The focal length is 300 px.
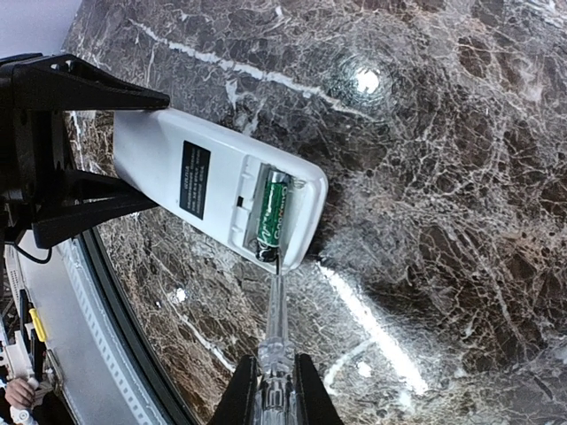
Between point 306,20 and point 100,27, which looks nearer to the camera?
point 306,20

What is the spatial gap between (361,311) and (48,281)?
52.2 centimetres

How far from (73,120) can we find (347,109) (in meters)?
0.361

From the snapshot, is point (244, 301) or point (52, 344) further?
point (52, 344)

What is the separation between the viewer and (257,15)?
157mm

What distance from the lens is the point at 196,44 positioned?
0.611ft

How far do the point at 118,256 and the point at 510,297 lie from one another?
0.289 metres

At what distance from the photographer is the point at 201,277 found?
7.42 inches

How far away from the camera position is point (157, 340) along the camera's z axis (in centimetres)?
22.6

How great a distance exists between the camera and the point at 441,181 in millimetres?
110

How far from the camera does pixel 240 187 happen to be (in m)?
0.129

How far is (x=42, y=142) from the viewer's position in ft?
0.456

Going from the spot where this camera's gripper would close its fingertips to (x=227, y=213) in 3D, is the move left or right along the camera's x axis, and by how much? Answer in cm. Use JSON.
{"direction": "left", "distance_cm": 2.2}

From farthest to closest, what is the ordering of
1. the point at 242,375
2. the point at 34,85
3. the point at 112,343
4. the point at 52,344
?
the point at 52,344
the point at 112,343
the point at 34,85
the point at 242,375

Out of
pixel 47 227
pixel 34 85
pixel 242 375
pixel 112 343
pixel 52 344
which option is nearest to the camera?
pixel 242 375

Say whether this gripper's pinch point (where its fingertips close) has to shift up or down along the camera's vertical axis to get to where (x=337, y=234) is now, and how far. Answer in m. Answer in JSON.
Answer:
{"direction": "up", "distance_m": 0.042}

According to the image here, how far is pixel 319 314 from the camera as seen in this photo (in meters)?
0.143

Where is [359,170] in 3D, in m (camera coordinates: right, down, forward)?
(0.037, -0.019, 0.129)

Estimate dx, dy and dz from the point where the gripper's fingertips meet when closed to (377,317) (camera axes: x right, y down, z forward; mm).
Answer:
(46, -5, 33)

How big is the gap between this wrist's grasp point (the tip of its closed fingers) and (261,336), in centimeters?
7.3

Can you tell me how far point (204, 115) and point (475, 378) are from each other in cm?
20.6

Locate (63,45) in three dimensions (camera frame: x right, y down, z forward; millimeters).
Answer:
(-379, -300, 394)

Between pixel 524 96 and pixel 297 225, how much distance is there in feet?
0.363

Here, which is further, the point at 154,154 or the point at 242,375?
the point at 154,154

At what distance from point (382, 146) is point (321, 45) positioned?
0.061 meters

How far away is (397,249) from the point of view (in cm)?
12.1

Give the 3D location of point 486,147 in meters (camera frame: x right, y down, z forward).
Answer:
(0.084, -0.026, 0.098)
